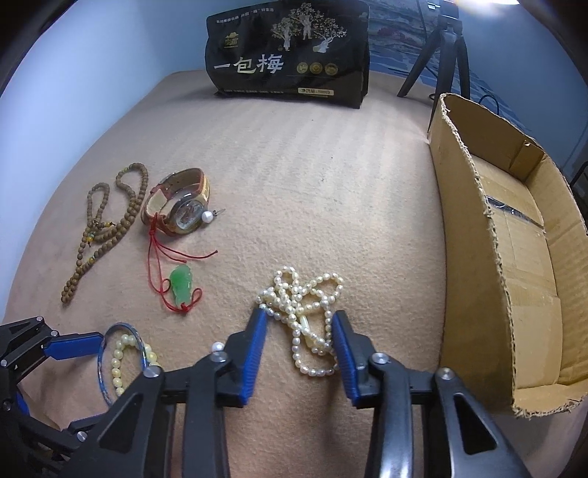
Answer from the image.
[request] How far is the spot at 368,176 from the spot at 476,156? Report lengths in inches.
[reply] 6 in
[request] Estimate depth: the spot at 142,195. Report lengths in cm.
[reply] Maybe 18 cm.
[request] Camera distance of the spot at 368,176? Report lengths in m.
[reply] I'd estimate 0.17 m.
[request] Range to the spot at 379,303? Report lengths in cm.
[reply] 12 cm from the camera.
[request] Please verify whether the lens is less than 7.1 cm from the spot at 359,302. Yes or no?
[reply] No
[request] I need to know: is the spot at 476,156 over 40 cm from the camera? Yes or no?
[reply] No
